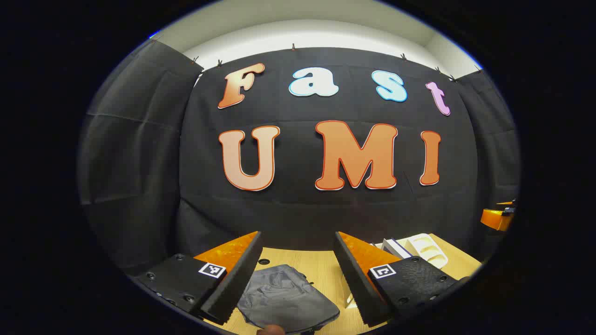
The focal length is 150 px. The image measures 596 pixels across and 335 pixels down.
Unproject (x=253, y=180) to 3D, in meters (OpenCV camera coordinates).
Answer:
(-0.201, 0.049, 0.669)

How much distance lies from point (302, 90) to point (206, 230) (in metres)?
1.05

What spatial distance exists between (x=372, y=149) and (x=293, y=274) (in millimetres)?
677

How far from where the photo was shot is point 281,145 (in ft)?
2.10

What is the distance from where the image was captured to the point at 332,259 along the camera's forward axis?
0.60m

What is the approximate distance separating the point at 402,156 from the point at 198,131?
1064mm

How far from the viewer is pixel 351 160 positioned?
0.58m

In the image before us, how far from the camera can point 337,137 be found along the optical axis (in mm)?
582

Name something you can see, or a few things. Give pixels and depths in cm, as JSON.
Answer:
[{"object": "wooden table", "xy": [321, 265], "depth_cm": 56.5}]

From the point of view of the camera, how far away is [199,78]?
0.67 metres

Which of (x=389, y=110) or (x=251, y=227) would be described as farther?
(x=251, y=227)

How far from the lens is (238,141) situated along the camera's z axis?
2.173 feet

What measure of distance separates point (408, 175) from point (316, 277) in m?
0.66

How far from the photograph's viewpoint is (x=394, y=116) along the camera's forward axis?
518 mm

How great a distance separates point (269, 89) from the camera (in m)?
0.62

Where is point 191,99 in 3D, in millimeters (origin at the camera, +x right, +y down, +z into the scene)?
(-690, -531, 678)

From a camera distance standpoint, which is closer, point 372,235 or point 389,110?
point 389,110
